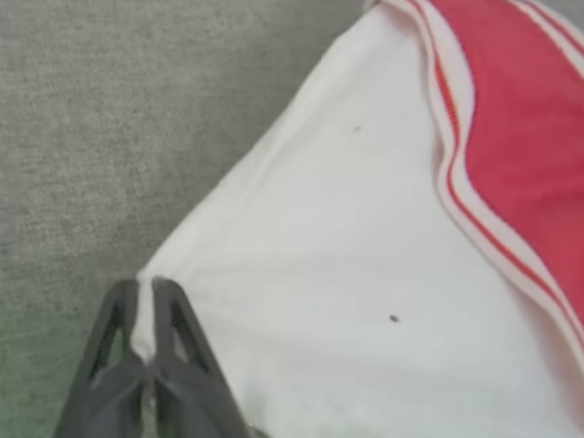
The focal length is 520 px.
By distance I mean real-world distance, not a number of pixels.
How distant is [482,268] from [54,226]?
136 mm

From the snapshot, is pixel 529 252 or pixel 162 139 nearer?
pixel 162 139

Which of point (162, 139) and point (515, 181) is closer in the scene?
point (162, 139)

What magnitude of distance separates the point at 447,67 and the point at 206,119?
8.4 cm

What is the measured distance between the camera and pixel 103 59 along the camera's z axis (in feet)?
0.479

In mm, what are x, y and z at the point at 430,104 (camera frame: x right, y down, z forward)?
(44, -38, 192)

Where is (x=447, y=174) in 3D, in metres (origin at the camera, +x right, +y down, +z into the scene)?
(0.049, -0.015, 0.190)

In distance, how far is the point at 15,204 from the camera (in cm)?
11.6

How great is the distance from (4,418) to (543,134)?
0.200 metres

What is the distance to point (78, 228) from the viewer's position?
0.408ft

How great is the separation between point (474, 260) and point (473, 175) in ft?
0.099

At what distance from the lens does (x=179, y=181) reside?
0.147 meters

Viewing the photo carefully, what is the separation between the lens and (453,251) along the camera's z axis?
184 mm

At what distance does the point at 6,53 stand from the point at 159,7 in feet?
0.183

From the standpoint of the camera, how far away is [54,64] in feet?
0.445

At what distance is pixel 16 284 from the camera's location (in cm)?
11.1

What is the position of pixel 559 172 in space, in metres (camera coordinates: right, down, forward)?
(0.095, -0.017, 0.222)

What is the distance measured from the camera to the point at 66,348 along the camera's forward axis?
114 millimetres

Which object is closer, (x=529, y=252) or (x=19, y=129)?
(x=19, y=129)

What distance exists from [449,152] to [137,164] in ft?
0.349

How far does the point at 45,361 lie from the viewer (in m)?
0.110
